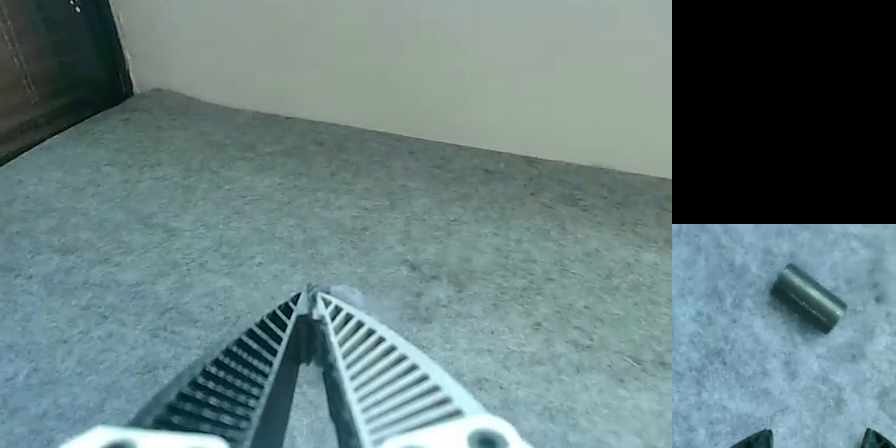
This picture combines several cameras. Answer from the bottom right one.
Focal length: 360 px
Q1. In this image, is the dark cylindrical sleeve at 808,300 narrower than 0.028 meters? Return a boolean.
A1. True

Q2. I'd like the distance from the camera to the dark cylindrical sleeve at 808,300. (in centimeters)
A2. Around 16.6 centimeters.

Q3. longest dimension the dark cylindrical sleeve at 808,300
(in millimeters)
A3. It's about 35 millimeters long.

